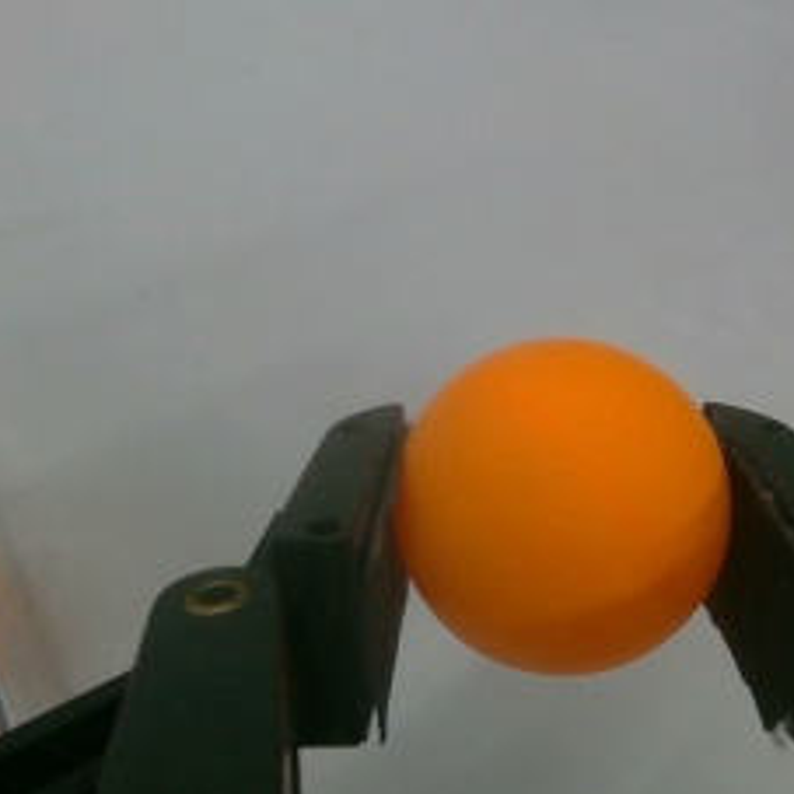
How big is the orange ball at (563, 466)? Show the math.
True size ≈ 3.5 cm
Edges: (563, 341), (563, 673)
Apparent size = 673 - 341 = 332 px
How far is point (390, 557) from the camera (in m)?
0.087
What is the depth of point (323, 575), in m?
0.072
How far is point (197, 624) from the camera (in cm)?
6.6
